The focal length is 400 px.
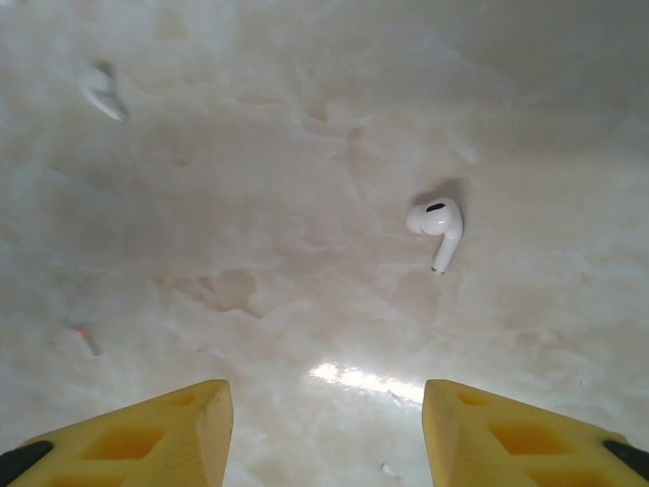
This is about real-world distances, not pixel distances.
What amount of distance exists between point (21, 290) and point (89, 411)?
0.11 meters

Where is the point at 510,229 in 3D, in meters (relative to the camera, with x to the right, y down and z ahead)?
(0.077, -0.006, 0.165)

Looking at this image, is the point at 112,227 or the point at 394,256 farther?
the point at 112,227

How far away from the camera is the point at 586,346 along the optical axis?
16.1 cm

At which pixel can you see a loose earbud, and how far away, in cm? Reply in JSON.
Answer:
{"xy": [437, 228], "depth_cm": 16.5}

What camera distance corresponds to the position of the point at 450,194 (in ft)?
0.56

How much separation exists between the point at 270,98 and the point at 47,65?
0.548ft

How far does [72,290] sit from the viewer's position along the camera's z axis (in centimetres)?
28.5

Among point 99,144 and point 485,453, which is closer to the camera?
point 485,453

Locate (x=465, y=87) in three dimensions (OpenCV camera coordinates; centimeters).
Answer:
(5.7, -6.4, 16.2)

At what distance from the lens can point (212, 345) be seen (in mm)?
241

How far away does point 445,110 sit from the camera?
16.7cm

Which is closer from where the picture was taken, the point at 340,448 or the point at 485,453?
the point at 485,453

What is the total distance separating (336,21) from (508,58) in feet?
0.25

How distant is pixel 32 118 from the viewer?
27.0cm

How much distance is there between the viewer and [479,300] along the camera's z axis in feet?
0.57

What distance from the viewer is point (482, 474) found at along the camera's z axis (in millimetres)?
60

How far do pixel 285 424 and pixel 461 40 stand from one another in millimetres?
212
